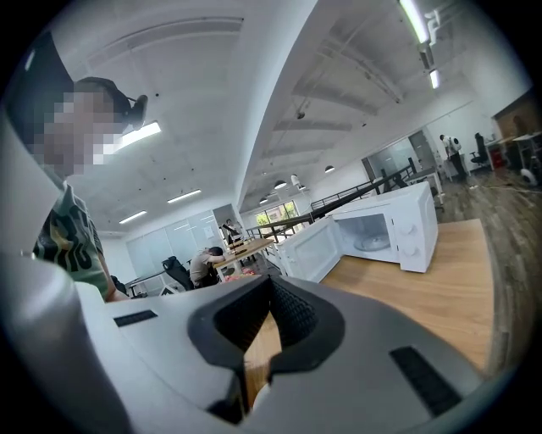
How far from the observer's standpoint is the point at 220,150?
3.632 m

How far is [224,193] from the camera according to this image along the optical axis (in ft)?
17.393

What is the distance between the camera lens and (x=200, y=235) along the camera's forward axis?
481.8cm

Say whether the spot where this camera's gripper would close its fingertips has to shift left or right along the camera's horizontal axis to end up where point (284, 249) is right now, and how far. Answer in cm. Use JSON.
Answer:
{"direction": "right", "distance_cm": 5.1}

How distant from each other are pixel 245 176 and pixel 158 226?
179.78 inches

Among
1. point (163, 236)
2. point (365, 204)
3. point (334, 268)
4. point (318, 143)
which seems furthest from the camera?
point (318, 143)

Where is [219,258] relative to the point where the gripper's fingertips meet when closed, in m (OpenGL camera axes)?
(-0.769, -0.576, -1.671)

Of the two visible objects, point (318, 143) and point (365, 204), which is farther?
point (318, 143)

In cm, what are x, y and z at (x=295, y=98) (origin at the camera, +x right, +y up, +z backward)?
(54.4, 276.0, -238.3)

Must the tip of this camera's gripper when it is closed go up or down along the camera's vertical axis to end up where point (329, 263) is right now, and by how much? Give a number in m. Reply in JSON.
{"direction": "down", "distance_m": 0.179}

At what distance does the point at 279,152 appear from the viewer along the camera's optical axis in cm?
469.1

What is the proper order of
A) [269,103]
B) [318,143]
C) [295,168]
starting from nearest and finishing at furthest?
[269,103] → [318,143] → [295,168]

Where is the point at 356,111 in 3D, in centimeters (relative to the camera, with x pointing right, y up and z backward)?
(300.0, 368.8, -328.9)

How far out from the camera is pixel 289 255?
0.464m

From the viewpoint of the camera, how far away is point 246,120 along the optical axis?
1645 millimetres

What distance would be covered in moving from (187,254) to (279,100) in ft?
18.381

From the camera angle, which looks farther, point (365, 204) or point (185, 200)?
point (185, 200)

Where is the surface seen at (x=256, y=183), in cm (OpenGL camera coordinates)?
(-75.7, 153.8, -598.8)

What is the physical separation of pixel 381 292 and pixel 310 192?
6615 millimetres

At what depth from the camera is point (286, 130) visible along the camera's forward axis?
12.069ft

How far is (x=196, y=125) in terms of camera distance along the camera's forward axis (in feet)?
7.680

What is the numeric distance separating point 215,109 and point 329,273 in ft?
10.875

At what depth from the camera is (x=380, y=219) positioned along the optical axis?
59.8cm

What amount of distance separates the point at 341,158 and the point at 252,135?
5748 millimetres

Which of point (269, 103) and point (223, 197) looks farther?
point (223, 197)

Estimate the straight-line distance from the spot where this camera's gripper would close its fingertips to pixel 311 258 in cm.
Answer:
47.2

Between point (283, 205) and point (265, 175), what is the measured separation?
166.4cm
